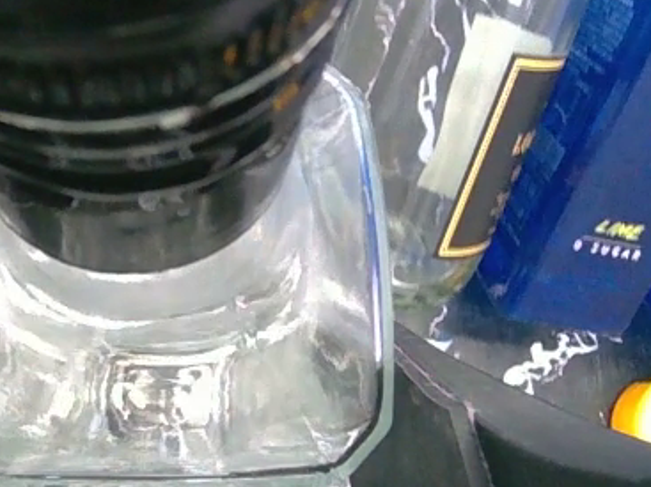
Distance of pixel (316, 34) from the lens, in cm?
Answer: 6.2 centimeters
Need depth of pixel (400, 317) from the camera. Answer in cm.
Answer: 37.2 centimeters
Which is at a greater distance from the camera, pixel (643, 239) or pixel (282, 222)?
Answer: pixel (643, 239)
What's the spatial distance between pixel (59, 247) and pixel (400, 317), in cm?
Answer: 30.0 centimeters
Pixel (59, 247) vs pixel (603, 193): is the first one nearer the camera? Return a boolean.
Answer: true
